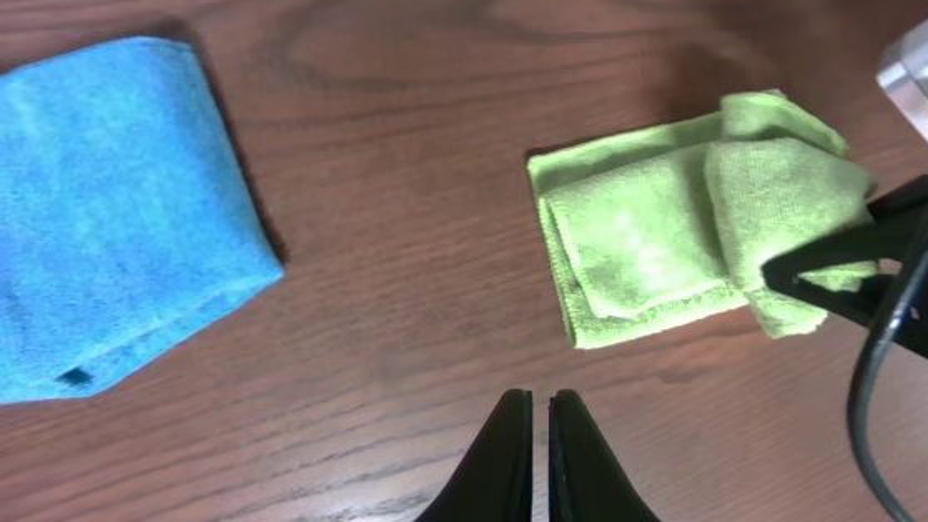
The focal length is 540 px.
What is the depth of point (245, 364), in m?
0.28
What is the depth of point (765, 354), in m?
0.34
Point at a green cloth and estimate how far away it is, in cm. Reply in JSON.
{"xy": [677, 200], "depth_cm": 30.8}
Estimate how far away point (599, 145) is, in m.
0.33
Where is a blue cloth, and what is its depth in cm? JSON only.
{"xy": [138, 255], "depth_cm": 24.1}
